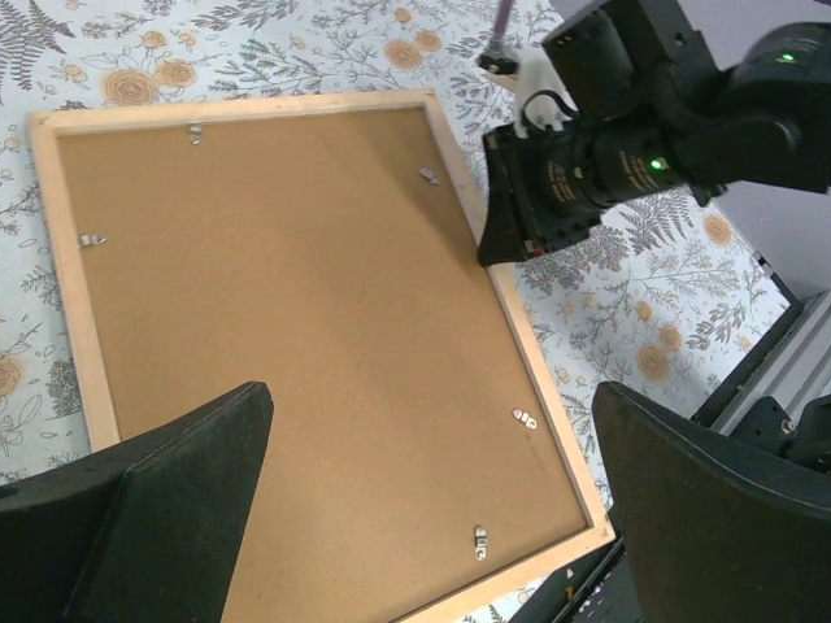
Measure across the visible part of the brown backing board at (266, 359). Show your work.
Actual size ≈ 33.2 cm
Opposite edges: (92, 428), (492, 271)
Size in the image = √((492 - 92)² + (428 - 271)²) = 430 px
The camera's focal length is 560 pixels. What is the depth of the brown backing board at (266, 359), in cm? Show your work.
Distance = focal length × actual size / size in the image = 560 × 33.2 / 430 = 43.2 cm
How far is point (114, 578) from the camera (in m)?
0.076
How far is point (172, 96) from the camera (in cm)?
46.6
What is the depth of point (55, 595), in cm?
6.5
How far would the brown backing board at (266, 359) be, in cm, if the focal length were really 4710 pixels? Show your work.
Distance = focal length × actual size / size in the image = 4710 × 33.2 / 430 = 363.7 cm
